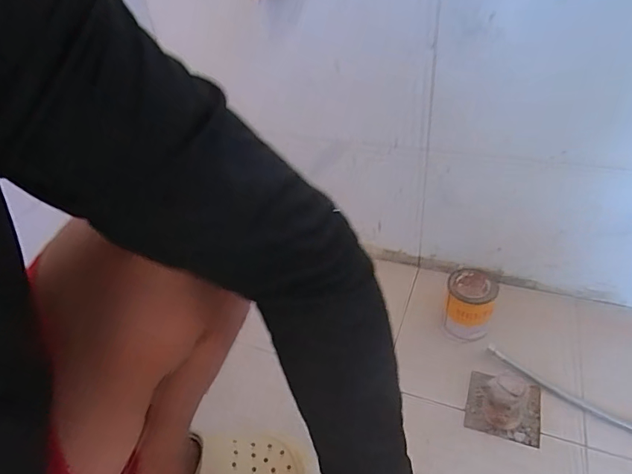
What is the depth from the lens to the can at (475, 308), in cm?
75.4
